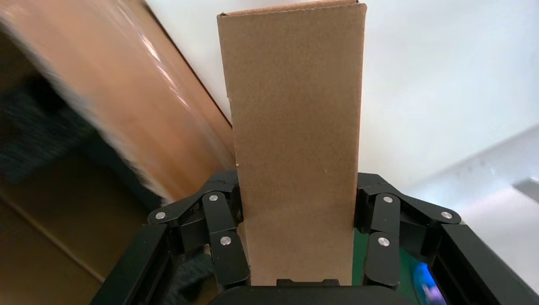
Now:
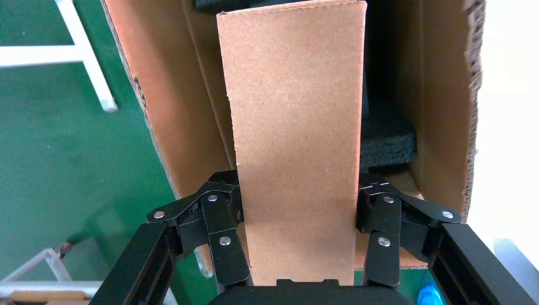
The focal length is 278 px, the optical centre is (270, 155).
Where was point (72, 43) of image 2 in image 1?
out of view
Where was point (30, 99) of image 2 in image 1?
out of view
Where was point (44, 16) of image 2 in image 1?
out of view
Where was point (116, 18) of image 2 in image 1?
out of view
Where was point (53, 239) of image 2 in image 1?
out of view
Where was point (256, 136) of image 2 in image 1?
moved
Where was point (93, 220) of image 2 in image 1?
out of view
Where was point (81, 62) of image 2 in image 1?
out of view
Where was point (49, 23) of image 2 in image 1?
out of view
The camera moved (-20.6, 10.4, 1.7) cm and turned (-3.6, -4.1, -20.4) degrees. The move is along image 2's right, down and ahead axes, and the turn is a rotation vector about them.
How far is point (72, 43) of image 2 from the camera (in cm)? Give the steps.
Same point in image 1: out of view, so can't triangulate
Depth ≈ 120.7 cm
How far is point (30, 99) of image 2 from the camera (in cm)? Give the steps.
Same point in image 1: out of view, so can't triangulate
Depth ≈ 141.3 cm
